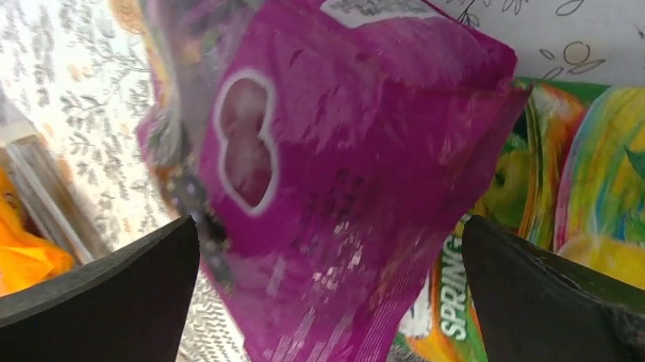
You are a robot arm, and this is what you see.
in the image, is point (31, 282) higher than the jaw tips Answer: No.
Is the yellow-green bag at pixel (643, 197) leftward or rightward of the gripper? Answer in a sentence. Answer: I'd say right.
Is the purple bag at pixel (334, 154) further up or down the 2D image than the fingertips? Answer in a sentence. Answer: In the 2D image, the purple bag at pixel (334, 154) appears further up.
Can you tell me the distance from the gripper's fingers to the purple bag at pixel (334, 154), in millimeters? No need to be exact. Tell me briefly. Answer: 45 millimeters, roughly.
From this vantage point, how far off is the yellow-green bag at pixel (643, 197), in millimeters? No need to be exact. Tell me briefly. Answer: Roughly 119 millimeters.
